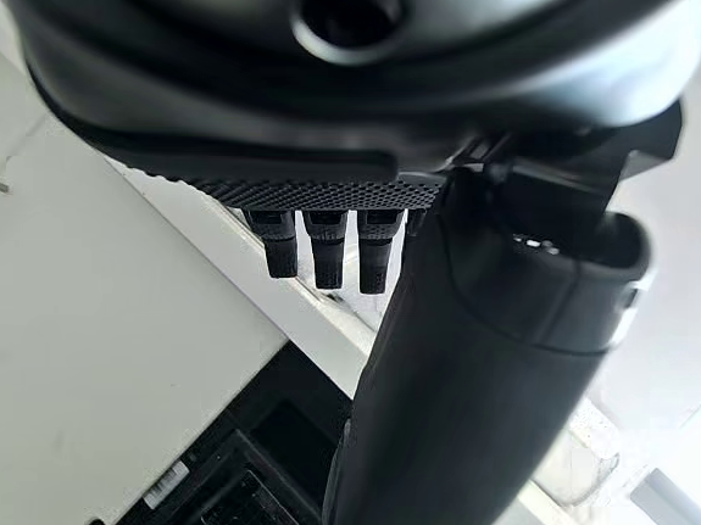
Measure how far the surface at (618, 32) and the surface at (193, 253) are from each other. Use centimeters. 44.5 cm
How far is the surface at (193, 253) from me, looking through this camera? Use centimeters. 43.2 cm
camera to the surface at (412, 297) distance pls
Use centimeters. 6.7 cm
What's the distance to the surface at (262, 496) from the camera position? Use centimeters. 39.3 cm
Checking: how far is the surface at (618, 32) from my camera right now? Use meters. 0.043 m
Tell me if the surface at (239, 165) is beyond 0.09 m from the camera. Nope
